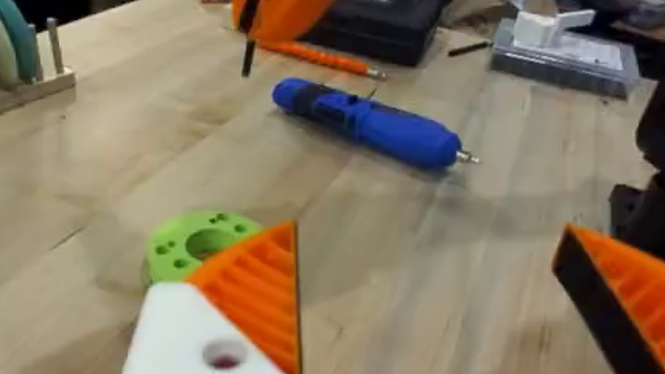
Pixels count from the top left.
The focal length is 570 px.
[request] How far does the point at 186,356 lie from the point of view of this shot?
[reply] 0.127 meters
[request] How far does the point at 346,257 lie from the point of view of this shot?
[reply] 0.438 meters
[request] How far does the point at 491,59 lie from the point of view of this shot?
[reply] 0.869 meters
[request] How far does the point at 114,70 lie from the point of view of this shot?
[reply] 0.658 meters
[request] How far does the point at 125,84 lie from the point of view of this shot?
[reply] 0.630 meters
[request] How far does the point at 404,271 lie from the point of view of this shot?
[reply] 0.434 meters
